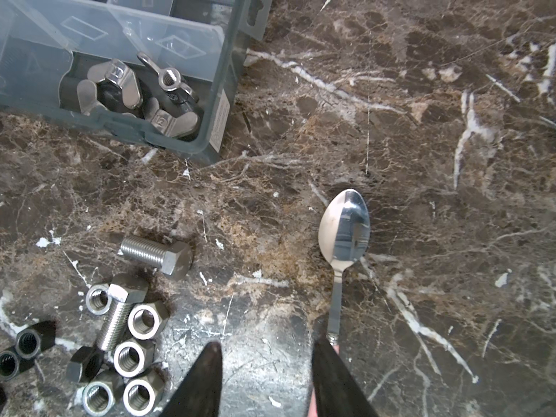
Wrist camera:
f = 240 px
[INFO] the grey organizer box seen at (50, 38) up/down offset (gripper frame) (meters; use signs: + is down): -0.12
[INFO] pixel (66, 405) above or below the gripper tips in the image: below
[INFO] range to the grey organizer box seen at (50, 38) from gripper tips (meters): 0.26
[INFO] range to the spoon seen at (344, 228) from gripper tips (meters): 0.10
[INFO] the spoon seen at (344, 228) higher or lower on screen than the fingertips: higher
